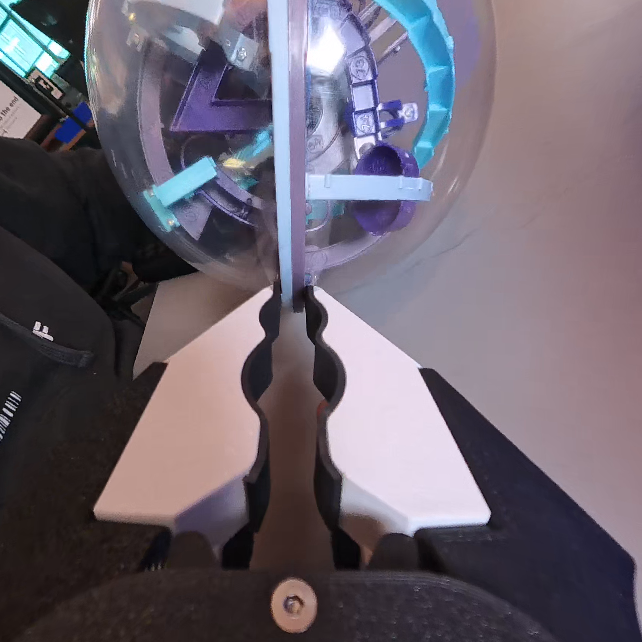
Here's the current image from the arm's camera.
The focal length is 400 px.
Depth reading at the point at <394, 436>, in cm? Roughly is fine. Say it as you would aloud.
Eight centimetres
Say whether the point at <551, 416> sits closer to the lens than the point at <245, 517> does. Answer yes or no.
No
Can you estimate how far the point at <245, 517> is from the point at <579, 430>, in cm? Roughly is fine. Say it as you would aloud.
Eleven centimetres
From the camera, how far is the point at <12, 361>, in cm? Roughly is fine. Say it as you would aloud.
Twenty-six centimetres
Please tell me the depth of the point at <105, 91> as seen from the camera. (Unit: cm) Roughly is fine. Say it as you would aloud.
Thirteen centimetres
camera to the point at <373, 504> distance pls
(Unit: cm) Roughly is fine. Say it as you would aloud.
Seven centimetres
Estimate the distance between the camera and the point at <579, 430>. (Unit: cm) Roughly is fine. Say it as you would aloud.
Thirteen centimetres
